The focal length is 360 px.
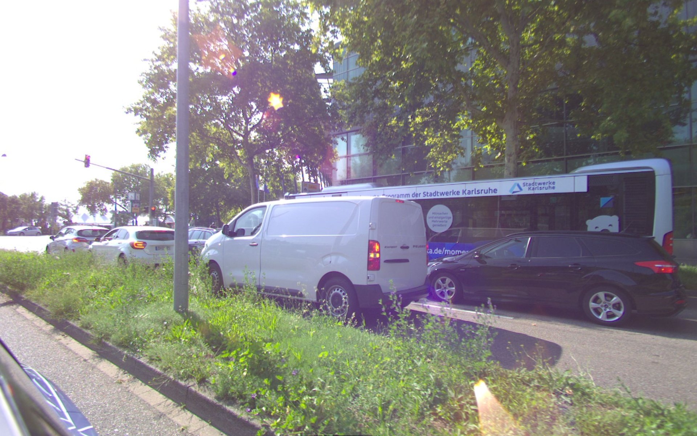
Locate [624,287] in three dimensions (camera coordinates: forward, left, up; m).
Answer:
(5.66, -4.40, -1.07)

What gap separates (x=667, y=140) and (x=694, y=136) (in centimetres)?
492

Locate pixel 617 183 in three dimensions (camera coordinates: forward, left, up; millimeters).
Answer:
(7834, -5938, 693)

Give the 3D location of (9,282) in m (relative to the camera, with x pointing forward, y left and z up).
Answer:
(7.11, 6.55, -1.26)

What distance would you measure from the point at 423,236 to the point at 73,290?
6098 mm

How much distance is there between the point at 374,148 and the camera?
1866 cm

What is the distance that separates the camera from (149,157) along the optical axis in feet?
72.4

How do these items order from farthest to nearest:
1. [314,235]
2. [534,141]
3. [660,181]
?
[534,141] > [660,181] > [314,235]

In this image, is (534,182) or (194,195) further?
(194,195)

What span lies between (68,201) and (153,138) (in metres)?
76.2

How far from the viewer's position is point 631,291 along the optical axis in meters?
5.70

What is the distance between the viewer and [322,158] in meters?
22.2

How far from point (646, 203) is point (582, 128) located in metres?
7.70

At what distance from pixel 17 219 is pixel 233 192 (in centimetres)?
5733

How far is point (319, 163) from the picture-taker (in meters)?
26.3

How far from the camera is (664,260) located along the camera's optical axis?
5324 millimetres

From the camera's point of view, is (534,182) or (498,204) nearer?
(534,182)

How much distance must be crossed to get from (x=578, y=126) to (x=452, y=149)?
19.0 ft

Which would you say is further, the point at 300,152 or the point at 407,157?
the point at 300,152

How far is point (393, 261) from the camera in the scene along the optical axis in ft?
16.9

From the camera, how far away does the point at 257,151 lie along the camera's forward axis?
901 inches

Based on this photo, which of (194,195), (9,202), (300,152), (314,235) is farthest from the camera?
(9,202)

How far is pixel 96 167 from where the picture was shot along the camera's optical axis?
24.6 metres
